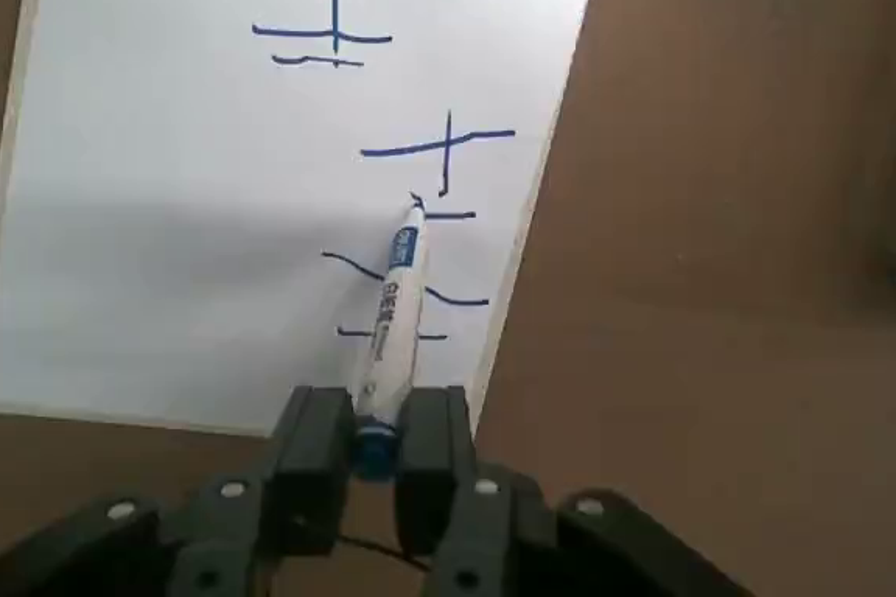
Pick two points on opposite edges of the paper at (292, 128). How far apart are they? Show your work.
Physical size ≈ 21.8 cm
Endpoints: (12, 87), (540, 165)
Apparent size = √((540 − 12)² + (165 − 87)²) = 534 px
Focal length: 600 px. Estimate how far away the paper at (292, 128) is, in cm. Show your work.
Depth = focal length × physical size / apparent size = 600 × 21.8 / 534 = 24.5 cm
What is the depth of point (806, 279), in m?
0.334
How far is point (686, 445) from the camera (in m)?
0.335
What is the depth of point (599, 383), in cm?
31.3
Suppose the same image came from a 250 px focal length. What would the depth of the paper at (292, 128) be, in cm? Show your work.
Depth = focal length × physical size / apparent size = 250 × 21.8 / 534 = 10.2 cm
